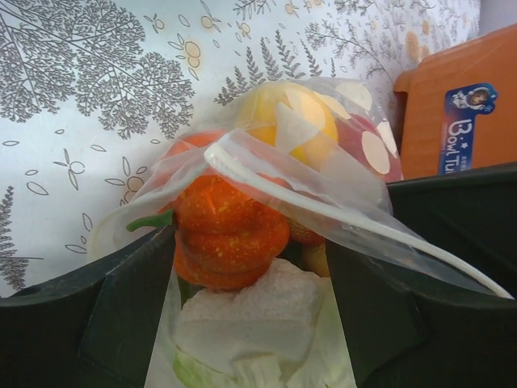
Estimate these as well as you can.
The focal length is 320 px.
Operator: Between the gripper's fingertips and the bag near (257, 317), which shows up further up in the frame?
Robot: the gripper's fingertips
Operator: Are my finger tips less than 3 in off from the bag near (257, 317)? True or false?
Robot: true
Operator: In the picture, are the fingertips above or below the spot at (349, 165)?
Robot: below
